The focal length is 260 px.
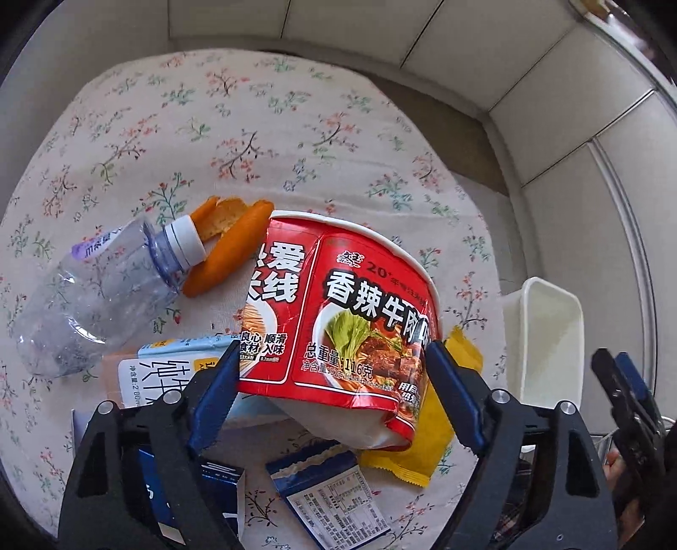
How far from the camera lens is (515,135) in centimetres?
64.3

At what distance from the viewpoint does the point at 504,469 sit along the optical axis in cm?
4.0

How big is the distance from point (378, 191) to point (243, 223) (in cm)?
12.7

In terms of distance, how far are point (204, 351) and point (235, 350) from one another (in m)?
0.045

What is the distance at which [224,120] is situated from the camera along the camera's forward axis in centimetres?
19.2

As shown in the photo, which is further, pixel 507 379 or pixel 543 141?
pixel 543 141

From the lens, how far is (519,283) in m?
0.636

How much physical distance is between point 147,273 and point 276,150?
0.144 m

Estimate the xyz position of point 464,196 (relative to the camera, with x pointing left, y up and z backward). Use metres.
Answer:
(-0.154, 0.097, -0.281)

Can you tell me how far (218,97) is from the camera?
19.5cm

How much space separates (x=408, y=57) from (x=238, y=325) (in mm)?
915

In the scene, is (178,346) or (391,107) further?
(391,107)

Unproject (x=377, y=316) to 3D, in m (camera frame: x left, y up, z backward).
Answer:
(-0.016, -0.016, -0.106)

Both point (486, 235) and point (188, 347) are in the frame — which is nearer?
point (188, 347)

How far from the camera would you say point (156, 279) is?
0.131 metres

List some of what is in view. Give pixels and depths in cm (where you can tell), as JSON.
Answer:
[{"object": "red instant-noodle cup", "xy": [339, 322], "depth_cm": 9.9}, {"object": "milk carton", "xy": [169, 368], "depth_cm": 11.5}, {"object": "clear plastic bottle", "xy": [97, 292]}, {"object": "floral tablecloth", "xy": [212, 127], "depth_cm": 18.6}, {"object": "yellow packet", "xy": [423, 436], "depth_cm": 15.6}, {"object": "blue wrapper", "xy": [330, 495], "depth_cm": 12.8}]

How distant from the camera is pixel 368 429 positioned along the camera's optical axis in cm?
9.6

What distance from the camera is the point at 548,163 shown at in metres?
0.528
